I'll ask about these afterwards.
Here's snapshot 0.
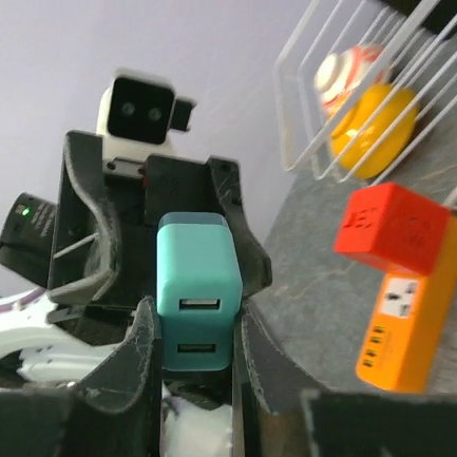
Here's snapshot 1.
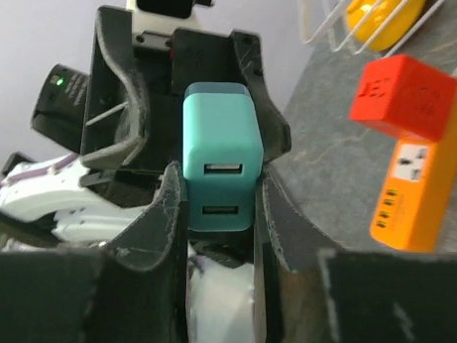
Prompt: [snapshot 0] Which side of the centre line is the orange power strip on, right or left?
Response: Right

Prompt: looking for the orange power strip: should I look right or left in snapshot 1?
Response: Right

